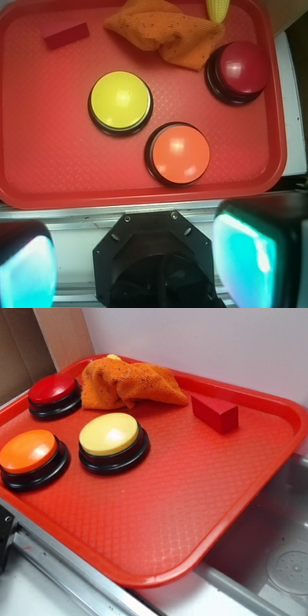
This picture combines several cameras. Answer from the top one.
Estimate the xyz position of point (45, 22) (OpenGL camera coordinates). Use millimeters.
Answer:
(-157, 192, -285)

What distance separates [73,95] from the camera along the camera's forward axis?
11.09 inches

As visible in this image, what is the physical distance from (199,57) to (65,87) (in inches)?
7.24

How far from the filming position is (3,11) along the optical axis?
27.4cm

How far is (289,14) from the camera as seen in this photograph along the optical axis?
26.8 cm

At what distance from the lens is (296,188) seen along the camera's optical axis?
0.310 meters

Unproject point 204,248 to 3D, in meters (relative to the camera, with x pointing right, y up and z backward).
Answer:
(0.061, -0.114, -0.256)

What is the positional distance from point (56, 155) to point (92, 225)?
0.106 metres

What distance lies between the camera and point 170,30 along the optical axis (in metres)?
0.228

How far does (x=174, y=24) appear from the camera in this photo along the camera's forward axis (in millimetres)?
225

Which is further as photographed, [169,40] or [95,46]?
[95,46]

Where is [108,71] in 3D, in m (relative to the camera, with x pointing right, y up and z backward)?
(-0.062, 0.114, -0.287)

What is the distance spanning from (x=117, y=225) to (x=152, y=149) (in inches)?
4.01

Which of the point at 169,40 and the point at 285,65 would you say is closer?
the point at 169,40

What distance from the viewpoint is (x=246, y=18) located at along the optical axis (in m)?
0.310

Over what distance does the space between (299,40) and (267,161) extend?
0.628 feet

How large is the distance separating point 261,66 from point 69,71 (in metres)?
0.254

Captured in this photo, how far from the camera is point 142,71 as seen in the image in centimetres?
29.0

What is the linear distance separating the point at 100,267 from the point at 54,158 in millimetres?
151

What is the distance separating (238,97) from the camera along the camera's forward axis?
27.9 cm

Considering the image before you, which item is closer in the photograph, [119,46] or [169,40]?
[169,40]
